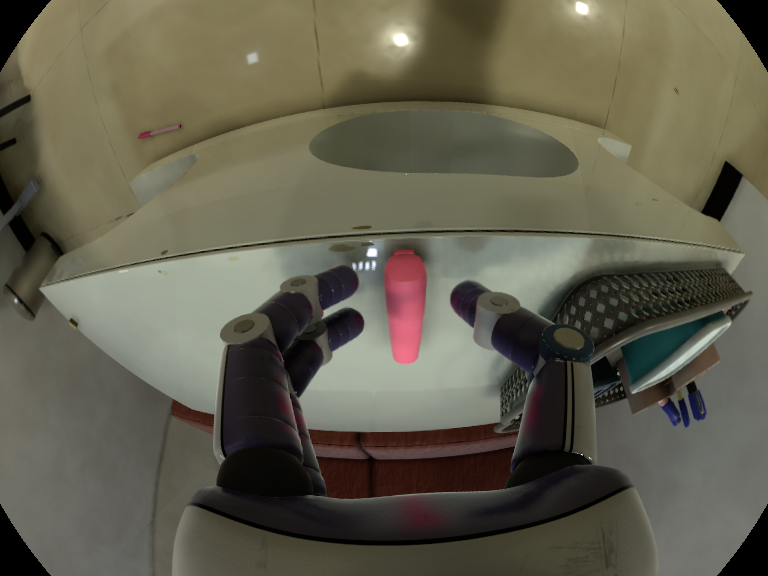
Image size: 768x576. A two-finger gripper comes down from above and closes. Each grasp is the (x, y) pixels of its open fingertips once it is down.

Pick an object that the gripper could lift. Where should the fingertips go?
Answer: [[372, 310], [438, 308]]

